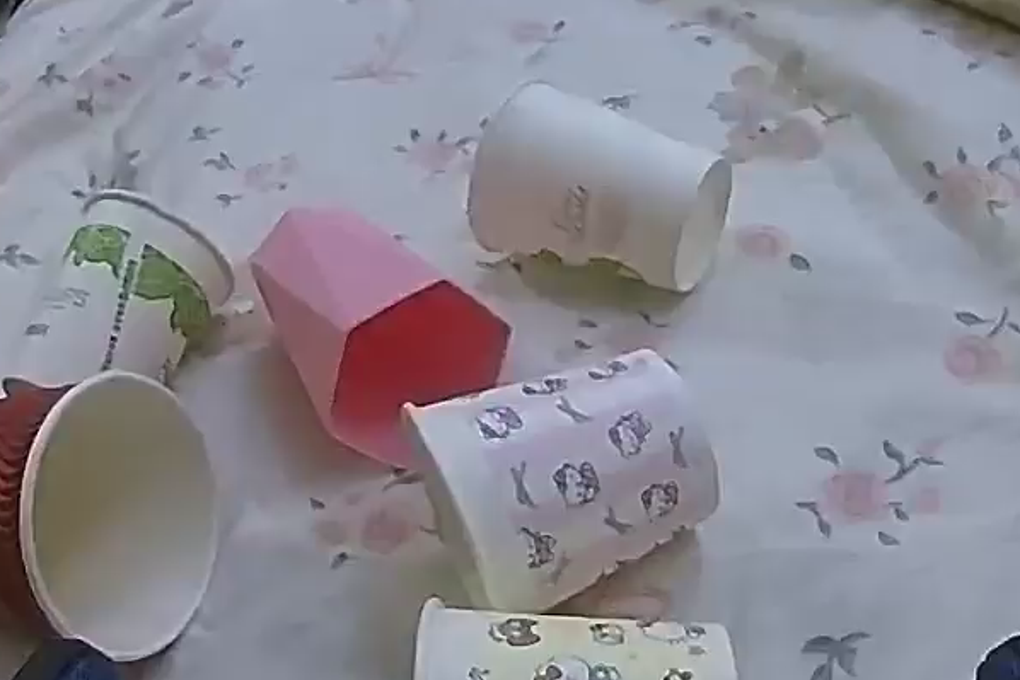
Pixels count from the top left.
Operator: Which way should the red ribbed paper cup at (26, 522) slide to get closer to the centre of the photo, right or left?
a: left
b: right
Robot: b
Operator: Is the green-printed white cup at (137, 283) lost if only the left half of the frame is kept?
a: no
b: yes
Robot: a
Operator: After a vertical flip of this frame, where would the red ribbed paper cup at (26, 522) appear: right or left?
a: left
b: right
Robot: a
Operator: Suppose a toy car drives from the green-printed white cup at (137, 283) straight to the photo's left side. Does it have to cross the middle of the photo?
a: yes
b: no
Robot: b
Operator: In image coordinates where y increases downward, which object has the smaller y value: the green-printed white cup at (137, 283) or the red ribbed paper cup at (26, 522)?
a: the red ribbed paper cup
b: the green-printed white cup
Robot: b
Operator: If the picture were mirrored horizontally, on which side of the pink faceted cup at (376, 334) would the plain white cup at (597, 190) show up, right or left?
a: left
b: right
Robot: a
